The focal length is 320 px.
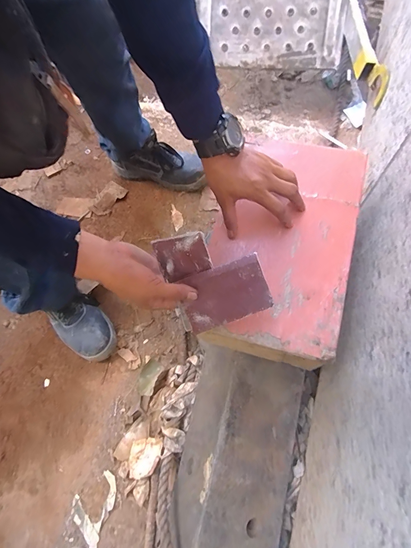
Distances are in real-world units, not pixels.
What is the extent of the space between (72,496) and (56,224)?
61.9 cm

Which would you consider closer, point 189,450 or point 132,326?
point 189,450

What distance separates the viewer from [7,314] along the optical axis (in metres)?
0.852

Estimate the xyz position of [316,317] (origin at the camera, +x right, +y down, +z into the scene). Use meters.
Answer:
(0.156, 0.061, 0.457)

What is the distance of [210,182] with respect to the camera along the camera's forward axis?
48.5cm

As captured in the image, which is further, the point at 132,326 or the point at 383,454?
the point at 132,326

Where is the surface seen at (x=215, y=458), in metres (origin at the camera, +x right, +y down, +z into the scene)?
(0.017, 0.317, 0.555)

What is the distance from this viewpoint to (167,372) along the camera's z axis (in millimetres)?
750

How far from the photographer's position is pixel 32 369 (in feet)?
2.608

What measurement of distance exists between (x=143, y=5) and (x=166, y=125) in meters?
0.755

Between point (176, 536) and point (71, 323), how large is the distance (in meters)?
0.471

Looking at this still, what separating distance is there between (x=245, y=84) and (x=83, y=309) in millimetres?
917

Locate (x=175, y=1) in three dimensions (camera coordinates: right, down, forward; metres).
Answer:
(-0.031, -0.284, 0.339)

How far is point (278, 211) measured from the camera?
0.482 m

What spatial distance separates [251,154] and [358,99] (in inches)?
33.33

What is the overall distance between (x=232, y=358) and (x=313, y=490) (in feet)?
0.792

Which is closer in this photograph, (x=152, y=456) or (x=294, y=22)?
(x=152, y=456)

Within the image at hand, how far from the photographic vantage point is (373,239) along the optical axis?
55.1cm

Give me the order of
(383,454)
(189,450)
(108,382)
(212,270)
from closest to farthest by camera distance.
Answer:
1. (383,454)
2. (212,270)
3. (189,450)
4. (108,382)

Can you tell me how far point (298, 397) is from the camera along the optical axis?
0.629m

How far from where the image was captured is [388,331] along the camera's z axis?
0.400m

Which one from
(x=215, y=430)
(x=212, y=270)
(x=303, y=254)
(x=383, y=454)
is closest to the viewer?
(x=383, y=454)

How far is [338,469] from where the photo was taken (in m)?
0.440
